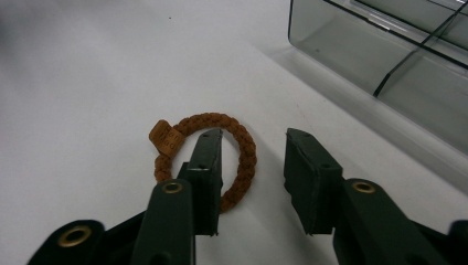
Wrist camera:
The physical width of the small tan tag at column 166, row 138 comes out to 1.7 cm.
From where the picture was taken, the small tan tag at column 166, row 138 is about 12.7 cm away.
